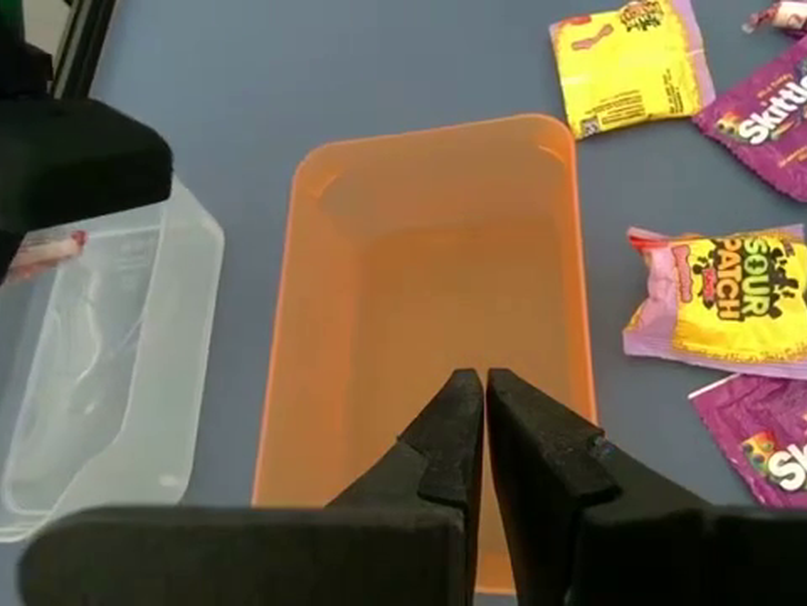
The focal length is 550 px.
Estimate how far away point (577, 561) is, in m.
0.063
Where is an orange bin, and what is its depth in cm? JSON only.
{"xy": [432, 271], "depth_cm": 29.2}
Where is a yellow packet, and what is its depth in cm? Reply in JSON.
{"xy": [634, 73], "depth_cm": 29.2}
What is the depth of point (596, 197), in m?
0.285
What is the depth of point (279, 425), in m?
0.217
